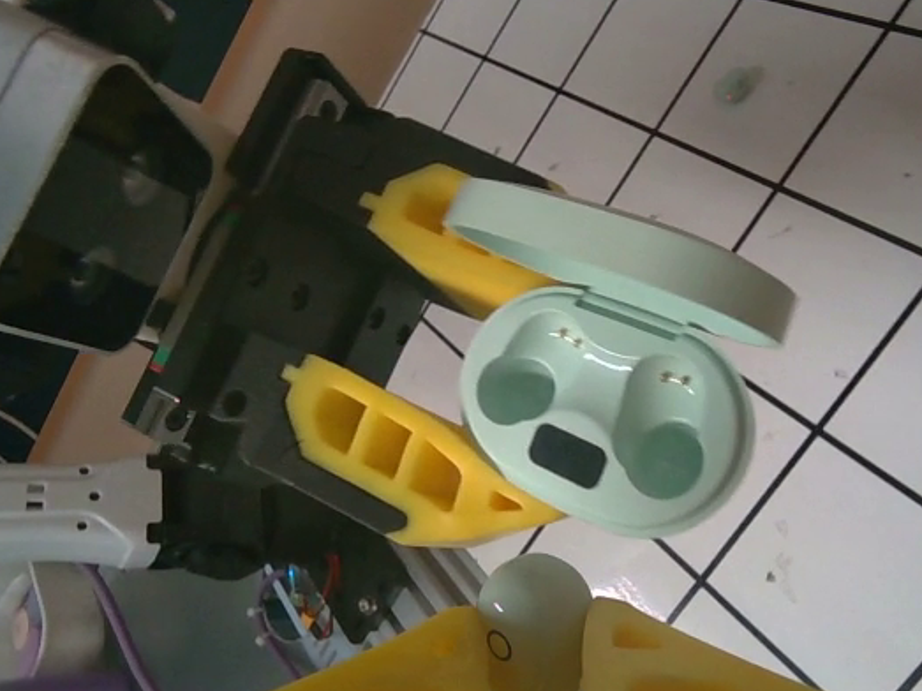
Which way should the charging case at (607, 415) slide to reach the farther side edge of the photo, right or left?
left
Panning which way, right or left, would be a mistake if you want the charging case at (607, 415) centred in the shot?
left
